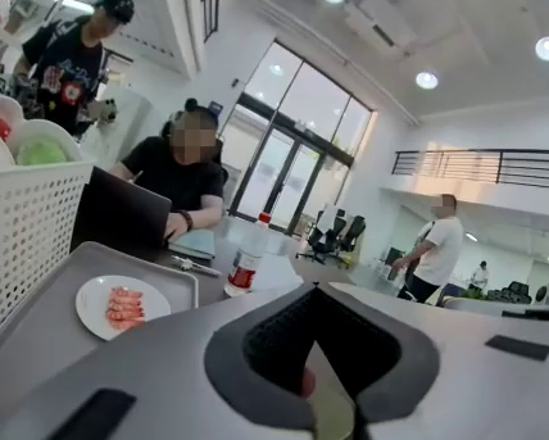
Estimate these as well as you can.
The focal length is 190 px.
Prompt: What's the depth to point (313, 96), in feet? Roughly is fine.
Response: 14

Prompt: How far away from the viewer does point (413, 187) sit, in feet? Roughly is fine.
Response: 13

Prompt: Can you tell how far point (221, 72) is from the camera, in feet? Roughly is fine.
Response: 11

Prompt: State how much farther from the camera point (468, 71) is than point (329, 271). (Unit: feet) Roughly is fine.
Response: 5

